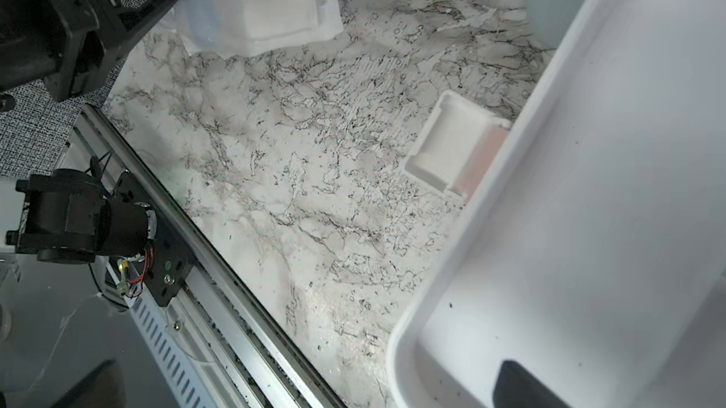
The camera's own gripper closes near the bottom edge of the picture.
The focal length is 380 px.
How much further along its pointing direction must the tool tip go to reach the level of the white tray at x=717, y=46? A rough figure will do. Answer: 10 cm.
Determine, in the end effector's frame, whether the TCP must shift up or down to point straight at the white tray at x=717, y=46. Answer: Up.
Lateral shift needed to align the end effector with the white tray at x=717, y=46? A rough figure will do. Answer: Right: 17 cm.
